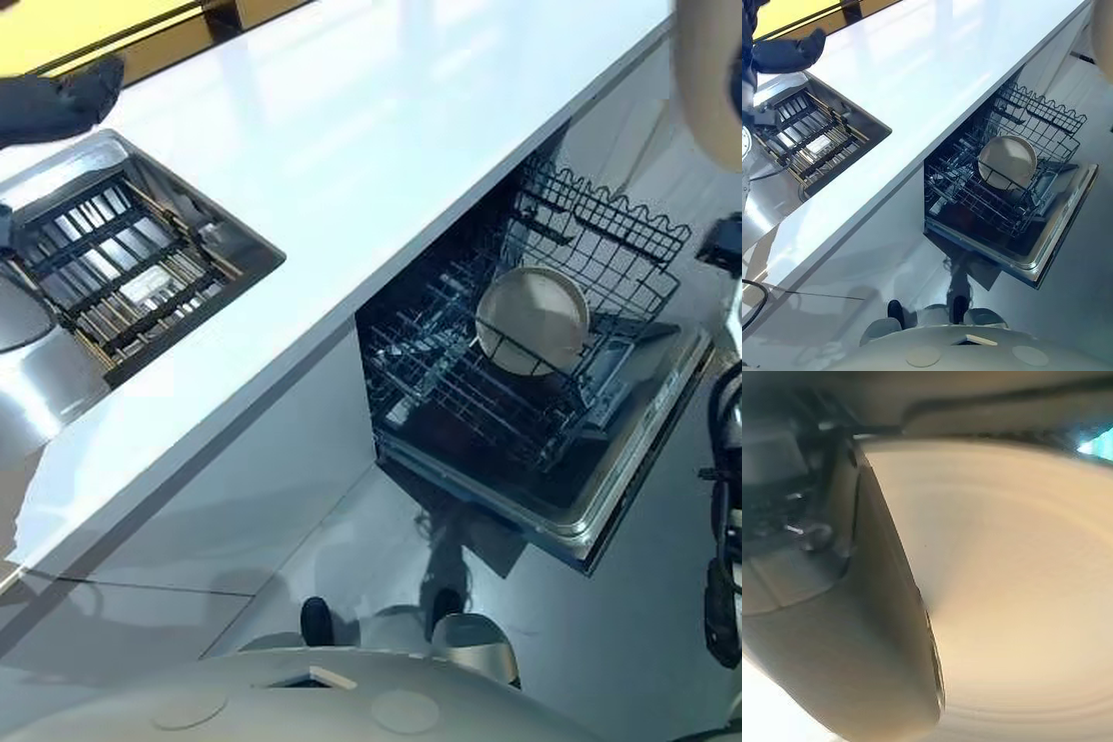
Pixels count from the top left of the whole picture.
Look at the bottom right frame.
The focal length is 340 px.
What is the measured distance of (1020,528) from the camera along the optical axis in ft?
0.372

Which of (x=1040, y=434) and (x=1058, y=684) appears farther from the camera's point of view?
(x=1058, y=684)

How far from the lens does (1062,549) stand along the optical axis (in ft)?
0.370

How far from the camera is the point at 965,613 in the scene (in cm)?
13.6

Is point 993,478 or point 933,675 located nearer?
point 933,675

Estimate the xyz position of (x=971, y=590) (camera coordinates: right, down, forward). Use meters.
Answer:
(0.017, 0.013, 0.132)

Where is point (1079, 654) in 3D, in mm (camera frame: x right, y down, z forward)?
(70, 45, 154)

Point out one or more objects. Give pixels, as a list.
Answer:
- round cream ceramic plate (1082,621)

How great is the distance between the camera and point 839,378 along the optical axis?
0.173 feet

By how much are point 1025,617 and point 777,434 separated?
0.120 meters

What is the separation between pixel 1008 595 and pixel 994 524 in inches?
1.31

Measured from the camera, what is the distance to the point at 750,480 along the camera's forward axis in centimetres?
4.6

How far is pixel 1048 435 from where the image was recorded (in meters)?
0.061

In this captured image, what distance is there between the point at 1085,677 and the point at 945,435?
0.144 meters

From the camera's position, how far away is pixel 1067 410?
0.181 feet

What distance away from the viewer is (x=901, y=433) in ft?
0.208

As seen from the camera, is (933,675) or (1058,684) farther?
(1058,684)

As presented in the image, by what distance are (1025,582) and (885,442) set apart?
0.085 m
